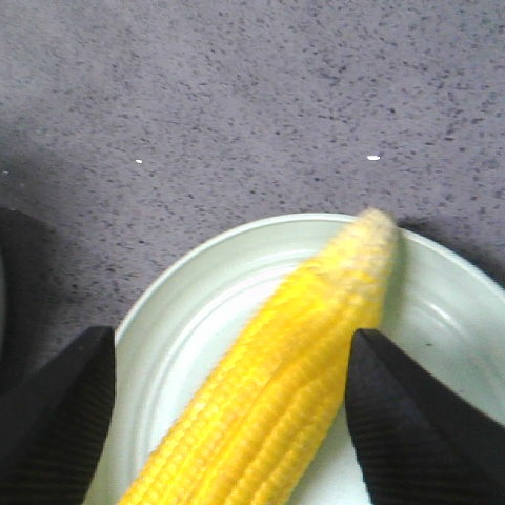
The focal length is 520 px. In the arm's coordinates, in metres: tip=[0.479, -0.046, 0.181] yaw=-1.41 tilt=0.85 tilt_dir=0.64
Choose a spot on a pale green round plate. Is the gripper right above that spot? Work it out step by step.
Pale green round plate: pixel (460, 325)
Going straight down, the gripper lands at: (326, 389)
Offset right in the picture: about 0.042 m
Offset up in the picture: about 0.024 m
Picture right, in the arm's axes = (cos(yaw), sin(yaw)) = (cos(-1.41), sin(-1.41)) = (0.160, -0.987)
Picture up, in the arm's axes = (-sin(yaw), cos(yaw)) = (0.987, 0.160)
Move = offset right * picture right + offset up * picture up = 0.042 * (0.160, -0.987) + 0.024 * (0.987, 0.160) = (0.030, -0.038) m
Target = tip + move = (0.479, -0.046) + (0.030, -0.038) = (0.509, -0.084) m
Length of the move = sqrt(0.030^2 + (-0.038)^2) = 0.048 m
Lined up (within 0.02 m)? 0.048 >= 0.02, so no
